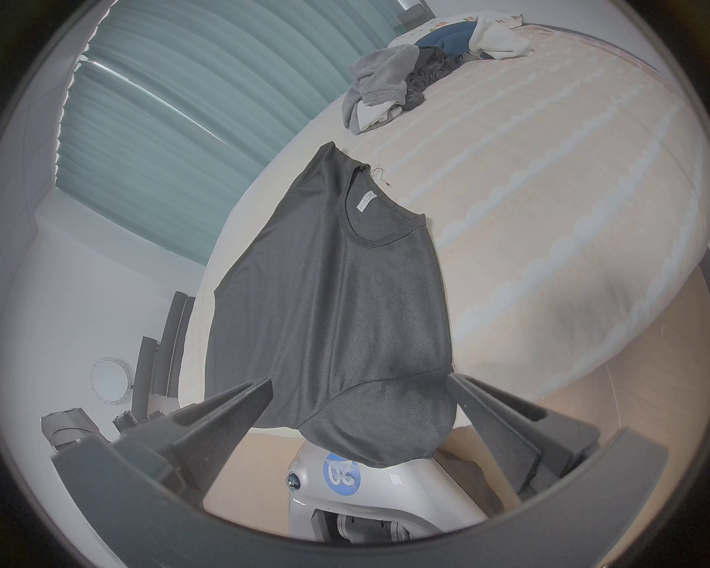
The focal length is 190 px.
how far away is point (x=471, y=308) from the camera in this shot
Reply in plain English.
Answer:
I'd say 0.129 meters.
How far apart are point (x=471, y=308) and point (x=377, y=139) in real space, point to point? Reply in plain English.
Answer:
I'd say 0.348 meters.
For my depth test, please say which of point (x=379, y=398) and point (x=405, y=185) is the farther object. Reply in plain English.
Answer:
Point (x=405, y=185) sits farther back.
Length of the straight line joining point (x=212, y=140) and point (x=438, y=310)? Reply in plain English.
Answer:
Around 1.960 meters, point to point.
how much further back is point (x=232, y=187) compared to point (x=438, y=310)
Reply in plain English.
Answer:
Point (x=232, y=187) sits 1.355 meters further back.
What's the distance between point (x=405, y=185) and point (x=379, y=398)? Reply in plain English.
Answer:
Somewhere around 0.235 meters.
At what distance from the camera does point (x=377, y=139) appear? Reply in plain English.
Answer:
It's about 0.312 meters away.
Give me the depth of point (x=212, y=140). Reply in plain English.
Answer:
It's about 1.103 meters away.
